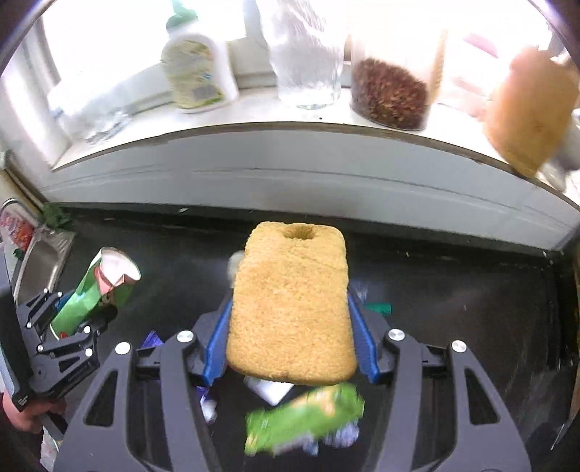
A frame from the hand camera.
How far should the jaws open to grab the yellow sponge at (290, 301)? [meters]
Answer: 0.056
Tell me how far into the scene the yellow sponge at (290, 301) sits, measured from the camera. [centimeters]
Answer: 10.4
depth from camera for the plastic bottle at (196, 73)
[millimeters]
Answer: 161
